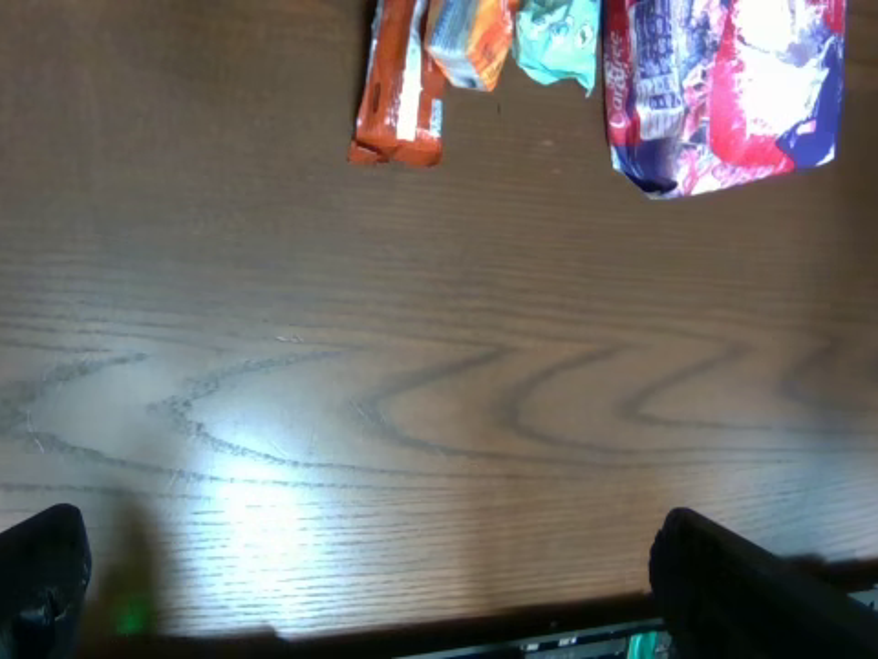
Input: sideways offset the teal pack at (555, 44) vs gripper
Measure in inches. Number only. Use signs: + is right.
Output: 3.8
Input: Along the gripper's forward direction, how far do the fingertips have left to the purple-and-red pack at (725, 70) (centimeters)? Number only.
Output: 26.5
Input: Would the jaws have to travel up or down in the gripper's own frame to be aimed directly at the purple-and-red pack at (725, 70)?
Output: up
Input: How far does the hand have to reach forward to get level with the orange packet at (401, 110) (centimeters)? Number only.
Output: 25.5
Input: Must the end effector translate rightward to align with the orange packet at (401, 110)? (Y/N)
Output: Y.
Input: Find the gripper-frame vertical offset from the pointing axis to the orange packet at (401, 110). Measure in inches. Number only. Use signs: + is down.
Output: -1.6
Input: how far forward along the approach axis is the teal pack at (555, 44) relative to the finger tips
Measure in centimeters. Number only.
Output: 26.4
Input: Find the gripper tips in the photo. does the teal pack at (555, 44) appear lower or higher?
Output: Higher.
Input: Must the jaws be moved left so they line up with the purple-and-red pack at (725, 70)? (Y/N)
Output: N.
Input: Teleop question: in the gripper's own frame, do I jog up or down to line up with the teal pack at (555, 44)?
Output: up
